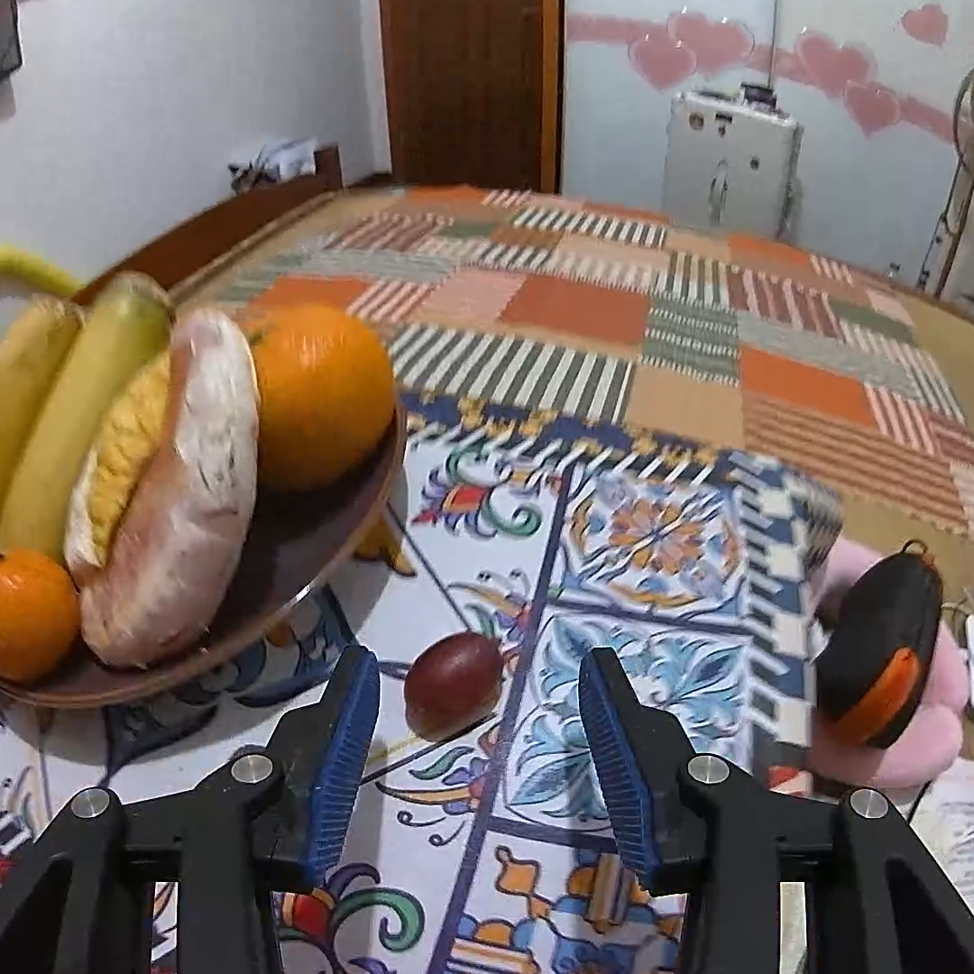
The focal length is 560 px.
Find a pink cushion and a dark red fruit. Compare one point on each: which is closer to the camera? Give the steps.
Pink cushion: pixel (929, 747), depth ≈ 23.8 cm
Dark red fruit: pixel (453, 685), depth ≈ 13.0 cm
Compare the depths: 13.0 < 23.8
Answer: dark red fruit
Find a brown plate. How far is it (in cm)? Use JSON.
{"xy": [298, 538], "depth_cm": 16.7}
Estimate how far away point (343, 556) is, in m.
0.145
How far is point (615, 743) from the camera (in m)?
0.087
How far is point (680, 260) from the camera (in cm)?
81.4
